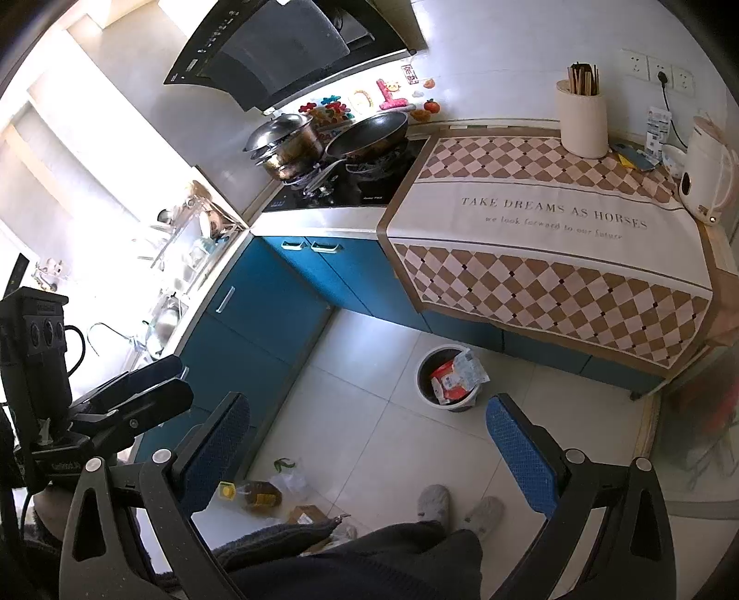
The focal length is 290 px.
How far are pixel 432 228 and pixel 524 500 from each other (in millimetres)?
1086

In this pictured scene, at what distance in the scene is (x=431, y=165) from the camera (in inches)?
31.93

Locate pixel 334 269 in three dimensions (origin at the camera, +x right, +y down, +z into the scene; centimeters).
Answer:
(-14.3, -18.5, 118.4)

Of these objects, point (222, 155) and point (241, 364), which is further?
point (241, 364)

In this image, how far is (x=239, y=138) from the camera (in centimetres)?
108.8

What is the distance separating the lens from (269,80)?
735 millimetres

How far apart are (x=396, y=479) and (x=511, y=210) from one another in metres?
1.158

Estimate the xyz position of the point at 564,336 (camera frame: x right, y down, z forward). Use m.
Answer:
(0.541, 0.063, 0.651)

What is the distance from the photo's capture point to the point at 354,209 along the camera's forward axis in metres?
0.866

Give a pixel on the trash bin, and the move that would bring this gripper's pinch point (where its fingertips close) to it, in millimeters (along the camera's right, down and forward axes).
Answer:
(448, 378), offset (298, 207, 891)

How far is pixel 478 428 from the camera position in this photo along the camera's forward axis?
1.093 meters

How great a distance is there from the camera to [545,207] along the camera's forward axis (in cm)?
54.0

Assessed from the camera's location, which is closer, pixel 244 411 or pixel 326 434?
pixel 244 411

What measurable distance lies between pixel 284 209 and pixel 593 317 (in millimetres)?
1166

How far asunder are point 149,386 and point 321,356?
1509 mm

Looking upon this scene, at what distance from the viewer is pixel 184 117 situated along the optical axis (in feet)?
2.718

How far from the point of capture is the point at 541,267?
527 mm
